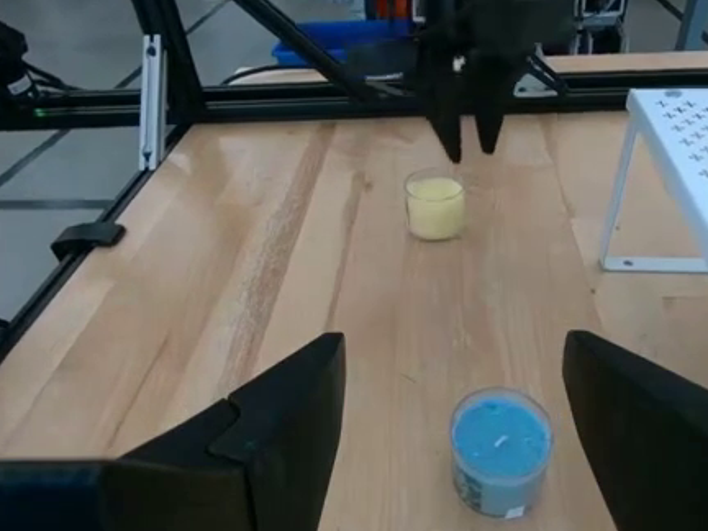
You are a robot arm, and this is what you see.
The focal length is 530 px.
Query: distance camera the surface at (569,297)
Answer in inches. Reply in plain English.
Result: The estimated depth of the surface at (569,297) from the camera is 14.8 in.
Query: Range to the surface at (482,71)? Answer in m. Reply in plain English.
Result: The surface at (482,71) appears at a camera distance of 0.396 m.
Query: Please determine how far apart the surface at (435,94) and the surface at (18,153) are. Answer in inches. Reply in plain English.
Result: Going straight from the surface at (435,94) to the surface at (18,153) covers 117.7 in.
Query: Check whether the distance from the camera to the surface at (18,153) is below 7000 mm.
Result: Yep
